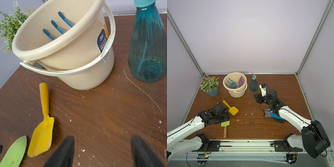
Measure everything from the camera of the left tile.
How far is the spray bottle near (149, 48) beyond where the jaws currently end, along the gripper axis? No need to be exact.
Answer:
Still 0.15 metres.
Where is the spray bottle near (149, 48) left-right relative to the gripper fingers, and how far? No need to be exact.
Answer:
I'd say 0.10 metres right.
